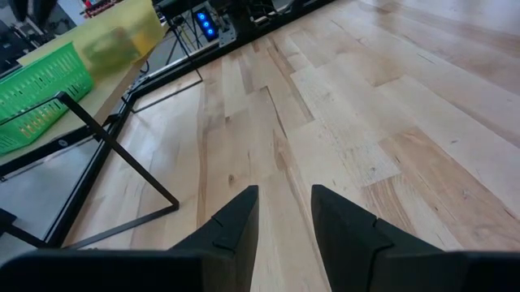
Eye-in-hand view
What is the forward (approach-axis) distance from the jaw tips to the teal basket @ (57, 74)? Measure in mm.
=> about 182 millimetres
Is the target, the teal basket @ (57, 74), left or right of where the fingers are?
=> left
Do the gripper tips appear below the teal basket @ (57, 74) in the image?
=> yes
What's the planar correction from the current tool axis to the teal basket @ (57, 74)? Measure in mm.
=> left by 223 millimetres, up by 36 millimetres
